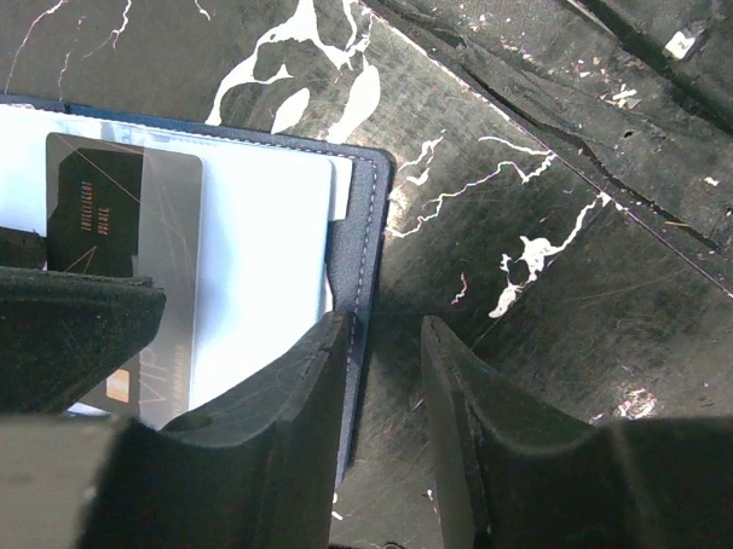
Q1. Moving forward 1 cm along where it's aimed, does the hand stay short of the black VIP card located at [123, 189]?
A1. Yes.

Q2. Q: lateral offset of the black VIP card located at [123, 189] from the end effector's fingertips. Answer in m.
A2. 0.074 m left.

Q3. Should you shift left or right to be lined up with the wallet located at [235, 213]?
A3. Left.

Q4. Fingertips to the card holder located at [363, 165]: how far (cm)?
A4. 4.5 cm.

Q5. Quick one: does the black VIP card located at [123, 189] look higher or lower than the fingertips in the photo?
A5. Higher.

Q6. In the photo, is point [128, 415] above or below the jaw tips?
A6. Below.

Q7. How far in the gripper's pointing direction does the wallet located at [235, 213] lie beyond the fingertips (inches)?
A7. 0.8 in.

